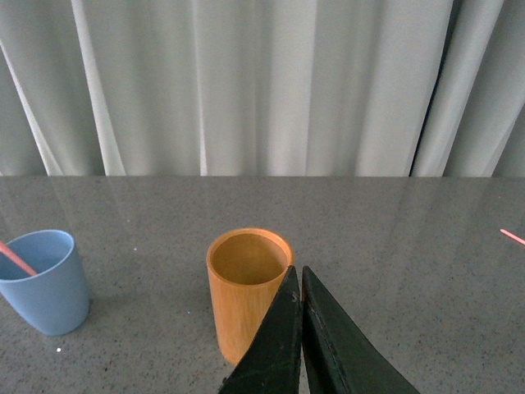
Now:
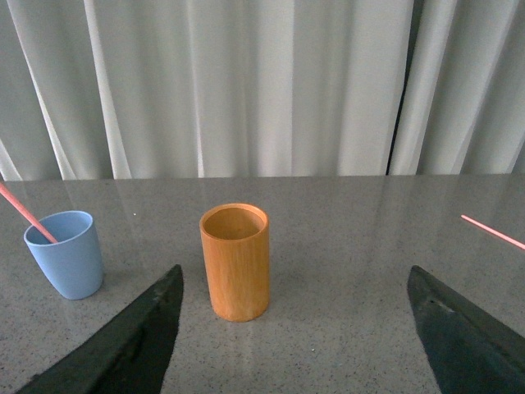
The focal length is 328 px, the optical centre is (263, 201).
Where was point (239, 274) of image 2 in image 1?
[255, 323]
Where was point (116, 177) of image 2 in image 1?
[107, 173]
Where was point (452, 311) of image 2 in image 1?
on the gripper
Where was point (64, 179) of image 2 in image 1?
[49, 174]
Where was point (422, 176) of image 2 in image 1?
[452, 179]
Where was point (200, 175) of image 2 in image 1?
[203, 172]
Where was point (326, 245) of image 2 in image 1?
[349, 266]
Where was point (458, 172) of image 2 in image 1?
[490, 174]
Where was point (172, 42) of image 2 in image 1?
[172, 19]
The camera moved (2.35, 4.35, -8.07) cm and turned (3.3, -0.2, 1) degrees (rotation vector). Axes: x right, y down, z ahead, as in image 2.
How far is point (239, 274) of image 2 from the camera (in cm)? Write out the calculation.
In image 1: (255, 323)
Lens distortion: small
Corrected for the turn = (255, 323) rotated by (-3.3, 0.2, -1) degrees = (258, 345)
Parallax in y = 345 - 274 = 71 px
Pixels from centre = 345 - 201 = 144 px
Depth = (focal length * move down - pixels from centre * move ahead) / parallax = (328 * 4.35 - 144 * (-8.07)) / 71 = (1426.8 - (-1162.08)) / 71 = 2588.88 / 71 = 36.5 cm
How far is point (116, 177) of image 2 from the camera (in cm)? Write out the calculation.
In image 1: (107, 173)
Lens distortion: small
Corrected for the turn = (107, 173) rotated by (-3.3, 0.2, -1) degrees = (109, 195)
Parallax in y = 195 - 177 = 18 px
Pixels from centre = 195 - 201 = -6 px
Depth = (focal length * move down - pixels from centre * move ahead) / parallax = (328 * 4.35 - (-6) * (-8.07)) / 18 = (1426.8 - 48.42) / 18 = 1378.38 / 18 = 76.6 cm
